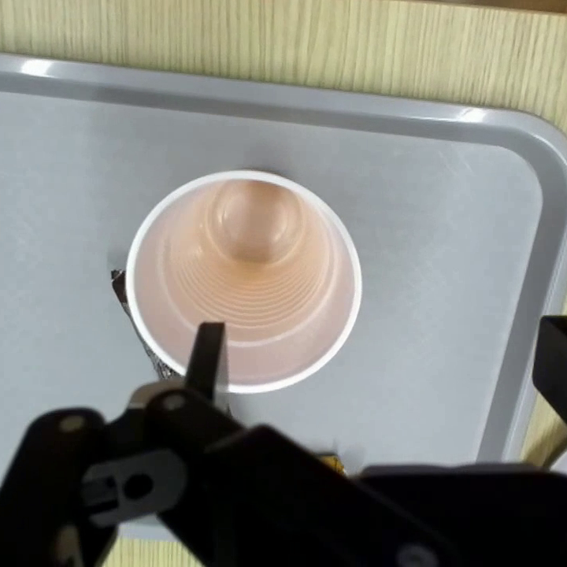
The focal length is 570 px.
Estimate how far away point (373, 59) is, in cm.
31.2
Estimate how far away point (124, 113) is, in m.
0.321
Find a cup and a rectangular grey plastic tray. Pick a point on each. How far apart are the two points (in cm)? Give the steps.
Cup: at (242, 253), depth ≈ 34.5 cm
Rectangular grey plastic tray: at (14, 154), depth ≈ 32.7 cm
Gap across the image ≈ 14.0 cm
Depth gap = 34.5 − 32.7 = 1.8 cm
Distance = √(gap across the image² + depth gap²) = √(14.0² + 1.8²) = 14.1 cm
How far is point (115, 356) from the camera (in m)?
0.369
